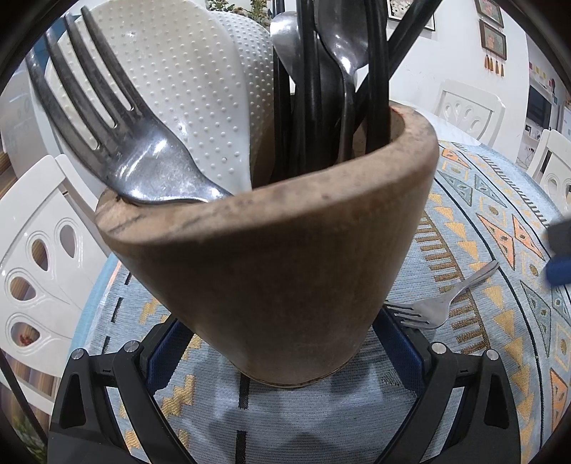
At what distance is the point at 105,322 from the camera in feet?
0.451

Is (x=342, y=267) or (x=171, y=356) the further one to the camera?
(x=171, y=356)

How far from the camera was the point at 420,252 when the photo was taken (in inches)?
6.35

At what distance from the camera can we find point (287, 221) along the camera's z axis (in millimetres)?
26

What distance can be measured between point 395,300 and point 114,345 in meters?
0.221

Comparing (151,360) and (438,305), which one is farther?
(438,305)

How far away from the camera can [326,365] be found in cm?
8.3

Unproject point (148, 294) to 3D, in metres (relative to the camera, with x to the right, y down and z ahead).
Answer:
(-0.116, 0.048, 0.159)

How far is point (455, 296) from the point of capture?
125 mm

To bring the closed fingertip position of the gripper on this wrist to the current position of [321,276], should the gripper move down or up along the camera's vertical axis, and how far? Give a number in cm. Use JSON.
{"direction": "up", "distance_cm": 2.9}

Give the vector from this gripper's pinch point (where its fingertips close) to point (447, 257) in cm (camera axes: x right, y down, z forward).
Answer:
(14.3, -1.8, 2.1)

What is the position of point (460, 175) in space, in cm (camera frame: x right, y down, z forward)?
(27.0, -9.7, 24.5)

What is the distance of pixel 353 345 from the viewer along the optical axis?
8.1 centimetres

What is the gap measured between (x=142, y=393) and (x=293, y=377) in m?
0.065

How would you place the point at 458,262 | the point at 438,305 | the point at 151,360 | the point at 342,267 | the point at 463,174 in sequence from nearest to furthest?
1. the point at 342,267
2. the point at 151,360
3. the point at 438,305
4. the point at 458,262
5. the point at 463,174

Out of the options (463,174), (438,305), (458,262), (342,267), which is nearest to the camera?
(342,267)

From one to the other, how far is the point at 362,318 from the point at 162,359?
0.076 meters

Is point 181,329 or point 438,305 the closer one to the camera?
point 181,329

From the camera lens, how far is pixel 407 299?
13.4cm

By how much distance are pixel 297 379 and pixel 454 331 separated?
113 millimetres

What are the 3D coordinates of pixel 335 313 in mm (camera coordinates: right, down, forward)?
(12, 17, 48)

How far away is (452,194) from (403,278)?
164 millimetres

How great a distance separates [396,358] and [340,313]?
0.054m

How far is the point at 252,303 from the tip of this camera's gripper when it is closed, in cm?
9.6

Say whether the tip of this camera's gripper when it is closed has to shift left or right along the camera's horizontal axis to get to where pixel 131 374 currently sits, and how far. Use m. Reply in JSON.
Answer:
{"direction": "left", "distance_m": 0.051}

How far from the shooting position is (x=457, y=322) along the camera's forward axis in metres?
0.112

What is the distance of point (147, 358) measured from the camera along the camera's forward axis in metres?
0.060
